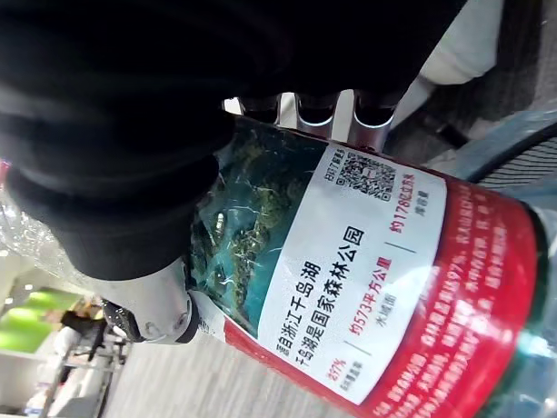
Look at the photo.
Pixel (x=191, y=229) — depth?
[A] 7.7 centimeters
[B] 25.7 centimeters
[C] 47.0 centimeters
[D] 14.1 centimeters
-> [A] 7.7 centimeters
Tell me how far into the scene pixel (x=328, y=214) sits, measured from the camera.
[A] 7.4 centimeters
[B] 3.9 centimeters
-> [A] 7.4 centimeters
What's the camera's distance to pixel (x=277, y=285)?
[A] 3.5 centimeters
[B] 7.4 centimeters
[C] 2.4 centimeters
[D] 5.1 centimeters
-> [B] 7.4 centimeters
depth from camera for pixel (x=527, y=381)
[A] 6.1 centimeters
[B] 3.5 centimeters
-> [A] 6.1 centimeters
